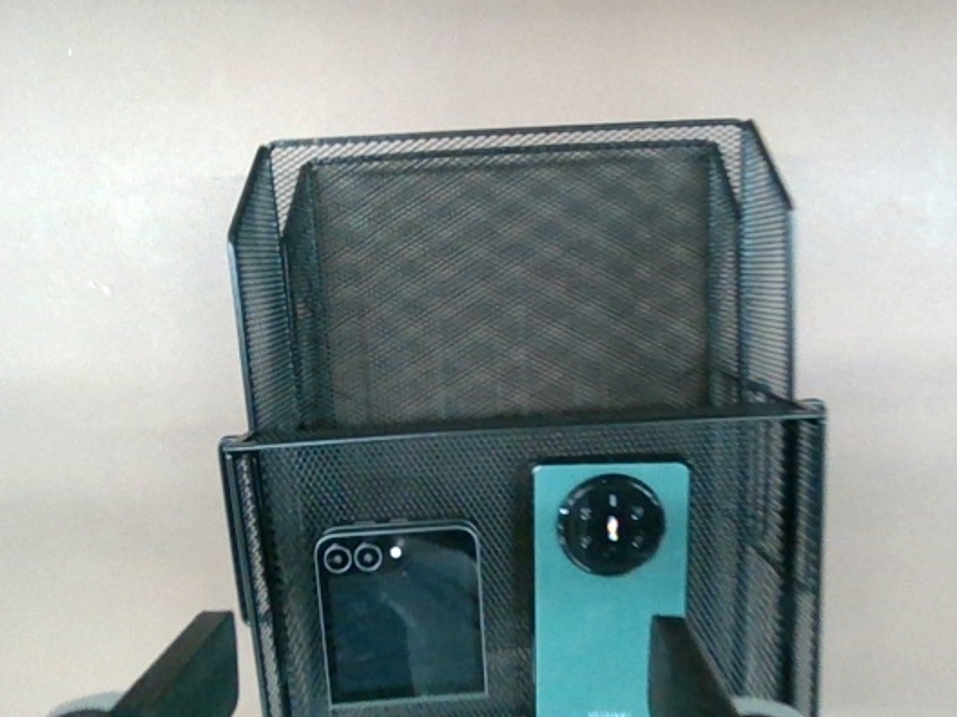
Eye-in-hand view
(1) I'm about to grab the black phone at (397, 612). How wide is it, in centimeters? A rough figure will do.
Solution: 7 cm
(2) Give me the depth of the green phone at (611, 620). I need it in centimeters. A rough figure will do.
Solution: 31 cm
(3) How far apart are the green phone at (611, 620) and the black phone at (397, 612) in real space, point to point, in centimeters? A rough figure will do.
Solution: 10 cm
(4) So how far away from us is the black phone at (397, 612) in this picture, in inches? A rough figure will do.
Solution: 12 in
